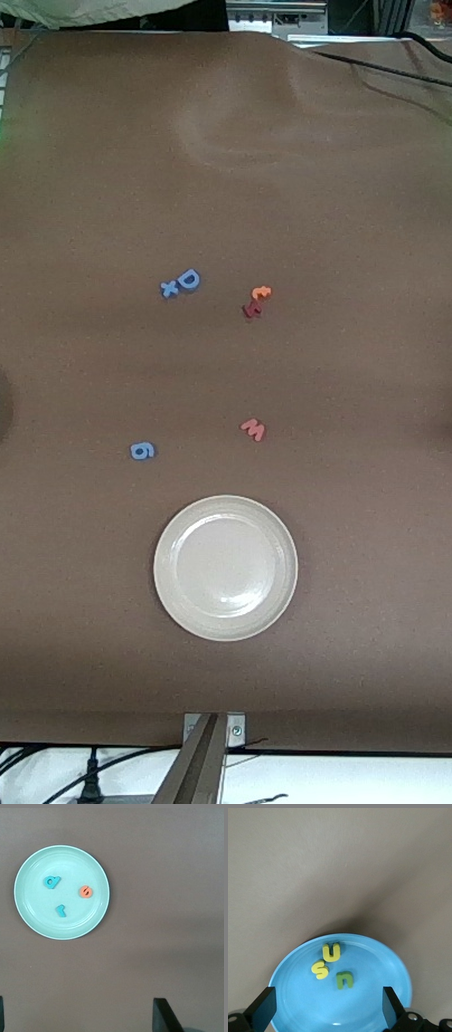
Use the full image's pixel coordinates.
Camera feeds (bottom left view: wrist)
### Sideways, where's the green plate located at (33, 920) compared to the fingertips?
left: 12.4 centimeters

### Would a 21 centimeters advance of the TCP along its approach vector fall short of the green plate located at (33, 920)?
yes

